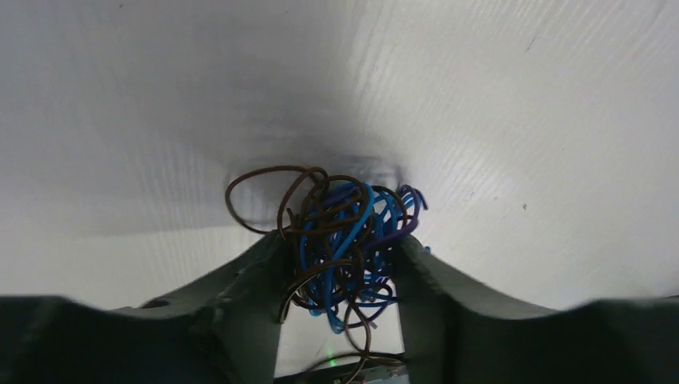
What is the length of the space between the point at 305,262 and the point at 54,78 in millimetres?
97

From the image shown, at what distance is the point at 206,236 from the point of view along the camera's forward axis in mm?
162

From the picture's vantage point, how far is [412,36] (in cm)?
10.7

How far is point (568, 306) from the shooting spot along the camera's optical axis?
0.463 meters

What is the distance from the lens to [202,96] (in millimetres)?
106

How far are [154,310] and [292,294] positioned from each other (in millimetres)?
77

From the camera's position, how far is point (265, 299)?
0.359ft

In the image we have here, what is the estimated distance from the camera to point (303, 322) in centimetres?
29.5

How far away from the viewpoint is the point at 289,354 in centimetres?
35.2

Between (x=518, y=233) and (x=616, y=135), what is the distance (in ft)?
0.289

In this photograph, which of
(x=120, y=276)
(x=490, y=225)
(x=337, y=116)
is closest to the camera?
(x=337, y=116)

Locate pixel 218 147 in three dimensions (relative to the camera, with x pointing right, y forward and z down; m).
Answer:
(-0.044, 0.123, -0.016)

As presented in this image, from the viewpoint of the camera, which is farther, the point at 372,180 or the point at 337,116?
the point at 372,180

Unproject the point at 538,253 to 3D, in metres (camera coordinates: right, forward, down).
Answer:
(0.159, 0.278, 0.048)

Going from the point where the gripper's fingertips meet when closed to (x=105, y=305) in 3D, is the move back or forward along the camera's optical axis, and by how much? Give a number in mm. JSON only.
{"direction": "forward", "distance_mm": 39}

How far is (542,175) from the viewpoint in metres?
0.187

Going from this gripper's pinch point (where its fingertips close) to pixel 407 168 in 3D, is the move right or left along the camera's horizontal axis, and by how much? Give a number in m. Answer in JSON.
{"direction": "right", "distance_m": 0.031}

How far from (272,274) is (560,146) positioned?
0.495 ft

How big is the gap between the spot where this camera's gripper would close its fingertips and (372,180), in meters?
0.030

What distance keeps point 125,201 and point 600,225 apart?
1.025 feet

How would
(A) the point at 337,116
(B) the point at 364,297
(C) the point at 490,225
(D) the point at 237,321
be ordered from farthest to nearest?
(C) the point at 490,225
(B) the point at 364,297
(A) the point at 337,116
(D) the point at 237,321

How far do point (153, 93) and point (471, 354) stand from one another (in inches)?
4.17

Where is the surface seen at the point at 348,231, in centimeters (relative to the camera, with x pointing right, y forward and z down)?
(0.2, 13.5, 1.5)

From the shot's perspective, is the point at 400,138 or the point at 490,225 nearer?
the point at 400,138

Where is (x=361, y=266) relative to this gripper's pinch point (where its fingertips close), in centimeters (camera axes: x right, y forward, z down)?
(0.9, -1.5, 1.0)

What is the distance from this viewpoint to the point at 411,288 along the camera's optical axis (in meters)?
0.113

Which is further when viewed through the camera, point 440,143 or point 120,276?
point 120,276
